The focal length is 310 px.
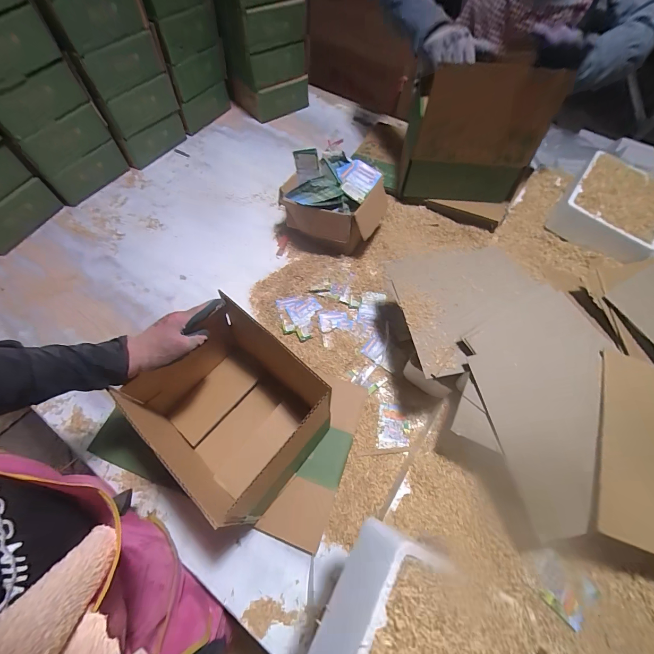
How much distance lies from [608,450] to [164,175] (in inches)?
45.15

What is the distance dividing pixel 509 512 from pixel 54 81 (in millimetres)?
1209

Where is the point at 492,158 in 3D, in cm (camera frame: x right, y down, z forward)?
(36.5, -37.1, 69.6)

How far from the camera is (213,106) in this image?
39.97 inches

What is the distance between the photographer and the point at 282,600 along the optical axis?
0.459m

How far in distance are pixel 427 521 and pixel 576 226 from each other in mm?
690

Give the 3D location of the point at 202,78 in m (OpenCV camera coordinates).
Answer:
(-0.368, -0.732, 0.932)

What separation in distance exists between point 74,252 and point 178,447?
611 millimetres

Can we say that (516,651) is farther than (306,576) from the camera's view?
No

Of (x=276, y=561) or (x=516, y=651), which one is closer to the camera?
(x=516, y=651)

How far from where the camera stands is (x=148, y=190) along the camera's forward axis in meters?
0.884

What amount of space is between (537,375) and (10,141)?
1133 mm

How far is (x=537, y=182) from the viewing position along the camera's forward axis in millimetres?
808

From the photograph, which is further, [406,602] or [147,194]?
[147,194]

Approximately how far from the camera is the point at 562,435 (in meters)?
0.413

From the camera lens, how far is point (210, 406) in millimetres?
560

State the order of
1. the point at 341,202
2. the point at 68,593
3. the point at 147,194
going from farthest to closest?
1. the point at 147,194
2. the point at 341,202
3. the point at 68,593

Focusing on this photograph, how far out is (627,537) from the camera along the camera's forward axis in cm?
35.8

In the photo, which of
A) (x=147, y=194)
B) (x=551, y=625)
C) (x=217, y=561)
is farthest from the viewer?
(x=147, y=194)

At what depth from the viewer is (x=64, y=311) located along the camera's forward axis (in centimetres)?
69.5

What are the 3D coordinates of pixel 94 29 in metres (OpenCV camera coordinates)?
(-0.497, -0.635, 0.677)

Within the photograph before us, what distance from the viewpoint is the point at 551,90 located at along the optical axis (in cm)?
58.3

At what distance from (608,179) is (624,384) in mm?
511
